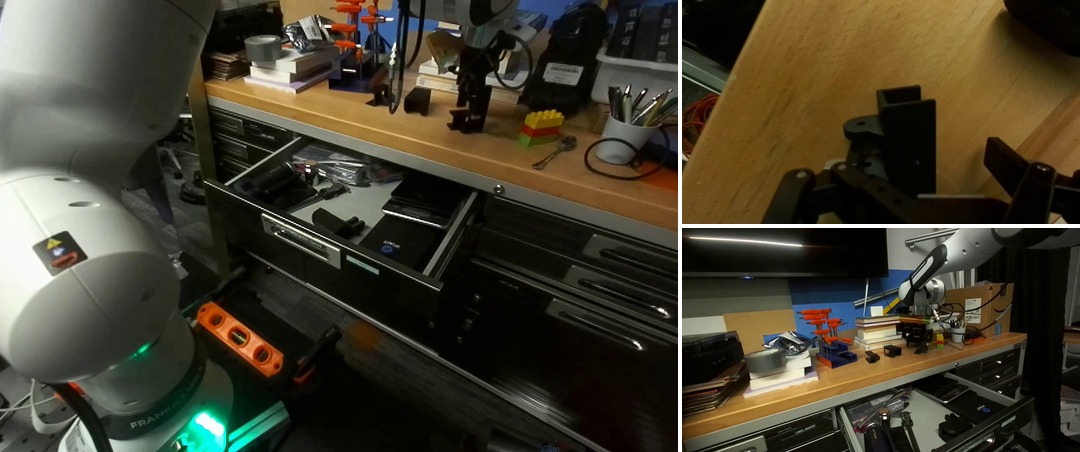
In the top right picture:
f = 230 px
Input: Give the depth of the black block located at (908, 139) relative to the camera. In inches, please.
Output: The depth is 5.3 inches.
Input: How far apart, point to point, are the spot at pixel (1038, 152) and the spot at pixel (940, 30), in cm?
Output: Roughly 13.8 centimeters in a straight line.
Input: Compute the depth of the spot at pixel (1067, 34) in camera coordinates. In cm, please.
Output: Roughly 13.3 centimeters.
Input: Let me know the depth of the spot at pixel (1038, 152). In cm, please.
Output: I'd say 19.6 centimeters.
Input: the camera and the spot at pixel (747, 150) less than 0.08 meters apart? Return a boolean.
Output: false
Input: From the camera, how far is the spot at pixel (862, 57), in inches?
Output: About 5.8 inches.
